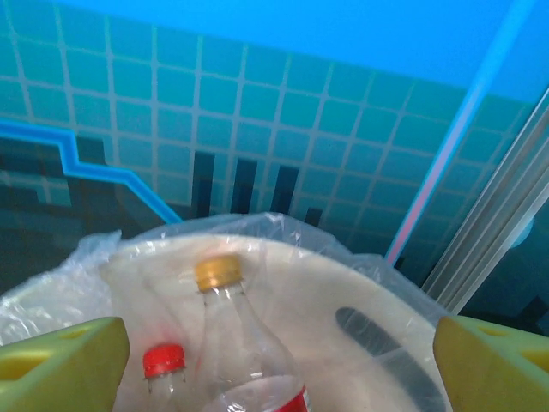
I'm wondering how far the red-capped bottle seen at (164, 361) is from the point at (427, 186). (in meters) ~0.299 meters.
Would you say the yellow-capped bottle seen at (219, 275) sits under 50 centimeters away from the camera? Yes.
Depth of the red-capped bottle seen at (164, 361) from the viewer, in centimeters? ~24.6 centimeters.
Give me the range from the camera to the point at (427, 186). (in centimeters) ~35.4 centimeters.
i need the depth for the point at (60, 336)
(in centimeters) ~7.7 centimeters.
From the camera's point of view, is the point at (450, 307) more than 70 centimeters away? No.
